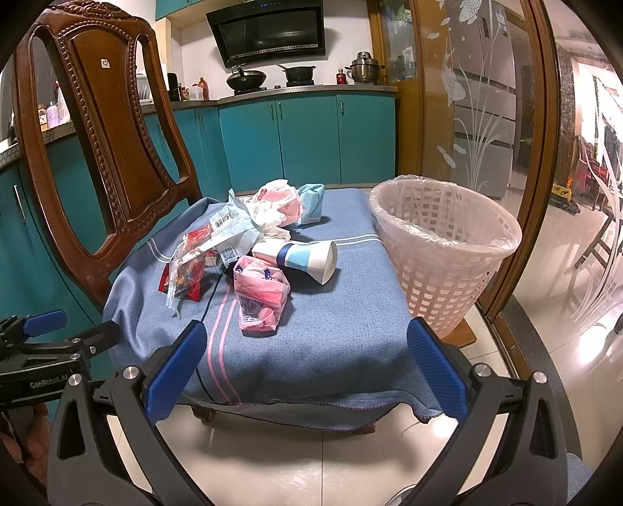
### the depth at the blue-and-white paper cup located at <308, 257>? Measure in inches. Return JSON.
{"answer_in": 10.4}

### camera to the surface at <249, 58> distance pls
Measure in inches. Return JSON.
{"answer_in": 58.5}

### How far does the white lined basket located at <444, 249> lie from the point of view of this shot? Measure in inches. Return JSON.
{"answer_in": 10.3}

